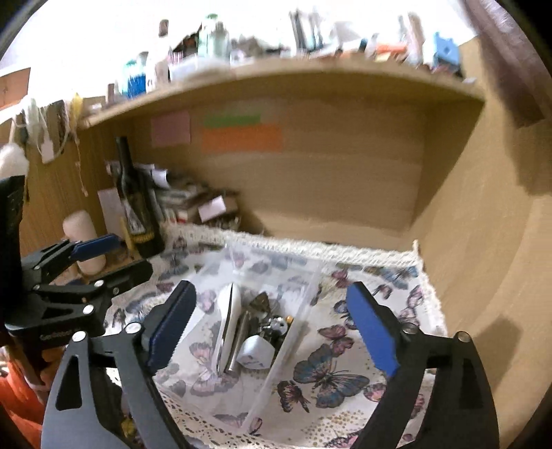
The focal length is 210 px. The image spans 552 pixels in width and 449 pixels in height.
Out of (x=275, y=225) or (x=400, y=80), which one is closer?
(x=400, y=80)

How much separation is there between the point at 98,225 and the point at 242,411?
54.5cm

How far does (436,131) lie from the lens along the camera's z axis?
27.3 cm

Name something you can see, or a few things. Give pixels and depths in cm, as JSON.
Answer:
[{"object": "long white-and-silver handset", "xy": [229, 332], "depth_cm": 24.8}, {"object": "orange paper note", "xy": [242, 138], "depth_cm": 45.4}, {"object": "small white cube-shaped plug", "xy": [257, 352], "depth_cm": 21.3}]

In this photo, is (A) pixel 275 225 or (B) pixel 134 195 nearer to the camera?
(B) pixel 134 195

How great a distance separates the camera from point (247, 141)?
0.46 metres

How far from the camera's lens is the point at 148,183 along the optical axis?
427 millimetres

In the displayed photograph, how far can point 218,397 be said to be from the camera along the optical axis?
0.19 meters

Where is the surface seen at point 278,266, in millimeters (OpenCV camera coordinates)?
(15, 73, 414)

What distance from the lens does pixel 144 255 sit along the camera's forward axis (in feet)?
1.48

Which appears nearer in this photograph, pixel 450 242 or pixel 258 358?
pixel 258 358

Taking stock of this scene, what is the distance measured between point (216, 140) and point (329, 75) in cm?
33.7

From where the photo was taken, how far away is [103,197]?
0.43m

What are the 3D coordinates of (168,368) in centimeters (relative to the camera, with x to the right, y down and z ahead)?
(-13.7, 18.8, 21.9)

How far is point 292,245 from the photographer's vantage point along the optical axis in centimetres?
44.6

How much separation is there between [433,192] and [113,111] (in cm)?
60.9

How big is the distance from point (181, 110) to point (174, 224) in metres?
0.29

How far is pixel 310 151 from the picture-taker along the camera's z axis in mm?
429
